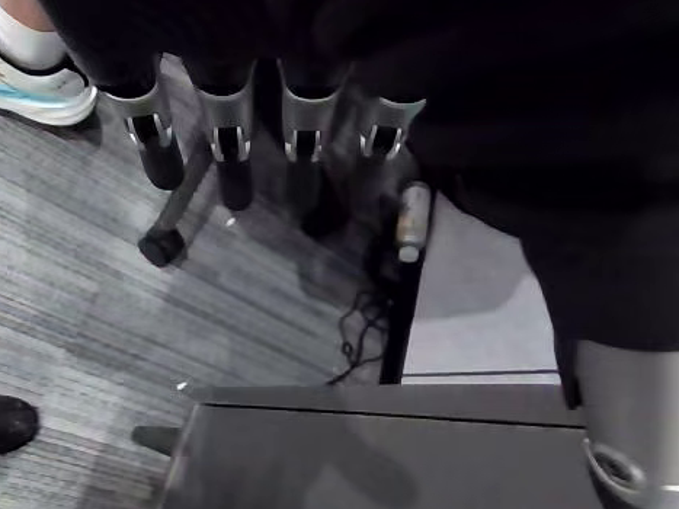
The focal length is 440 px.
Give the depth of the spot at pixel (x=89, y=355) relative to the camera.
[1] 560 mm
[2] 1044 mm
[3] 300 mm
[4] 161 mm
[1] 560 mm
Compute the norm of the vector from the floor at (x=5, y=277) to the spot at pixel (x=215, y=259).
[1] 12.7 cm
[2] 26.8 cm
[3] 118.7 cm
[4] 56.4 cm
[2] 26.8 cm
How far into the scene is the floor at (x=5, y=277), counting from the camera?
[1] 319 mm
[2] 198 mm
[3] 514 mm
[3] 514 mm
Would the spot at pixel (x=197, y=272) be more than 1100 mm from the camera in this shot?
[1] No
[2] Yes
[1] No
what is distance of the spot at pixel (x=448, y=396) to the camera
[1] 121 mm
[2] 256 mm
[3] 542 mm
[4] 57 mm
[2] 256 mm
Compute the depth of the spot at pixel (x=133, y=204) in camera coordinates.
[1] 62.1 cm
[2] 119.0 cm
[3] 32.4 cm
[1] 62.1 cm
